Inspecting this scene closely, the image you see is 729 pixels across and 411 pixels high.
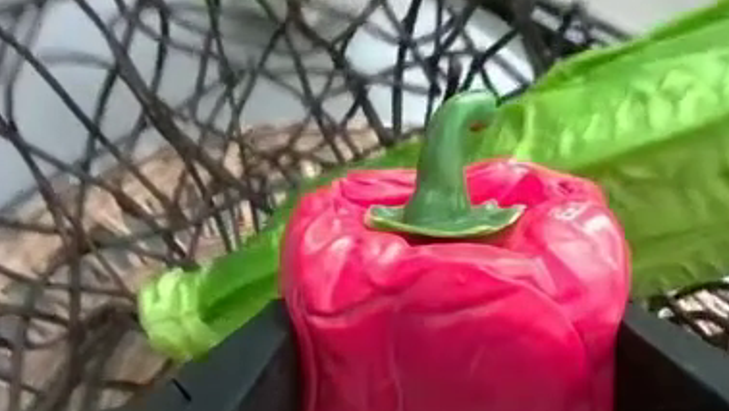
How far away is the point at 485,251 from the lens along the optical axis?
3.41 inches

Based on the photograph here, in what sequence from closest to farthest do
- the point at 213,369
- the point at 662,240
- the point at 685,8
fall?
the point at 213,369
the point at 662,240
the point at 685,8

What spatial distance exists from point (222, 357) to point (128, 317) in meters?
0.180

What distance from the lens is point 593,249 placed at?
8.8cm

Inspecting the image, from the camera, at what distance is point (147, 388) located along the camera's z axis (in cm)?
22.9

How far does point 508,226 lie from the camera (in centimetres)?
9.1

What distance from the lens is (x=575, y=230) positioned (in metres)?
0.090

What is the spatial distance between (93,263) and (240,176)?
0.228ft

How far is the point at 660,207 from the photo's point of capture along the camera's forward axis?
0.394 feet

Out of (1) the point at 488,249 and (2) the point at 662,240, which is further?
(2) the point at 662,240

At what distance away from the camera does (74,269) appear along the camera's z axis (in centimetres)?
24.2

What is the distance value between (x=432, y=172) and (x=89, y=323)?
0.191 meters

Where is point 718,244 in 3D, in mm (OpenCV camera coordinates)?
(70, 8, 119)

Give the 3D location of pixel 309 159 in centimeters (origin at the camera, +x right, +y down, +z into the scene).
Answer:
(-2.5, -2.1, 29.2)

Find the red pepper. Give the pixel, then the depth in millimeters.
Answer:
[454,357], 85 millimeters

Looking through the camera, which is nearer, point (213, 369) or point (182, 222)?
point (213, 369)

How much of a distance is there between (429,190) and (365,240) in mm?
12

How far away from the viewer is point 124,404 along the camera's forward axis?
0.739 feet
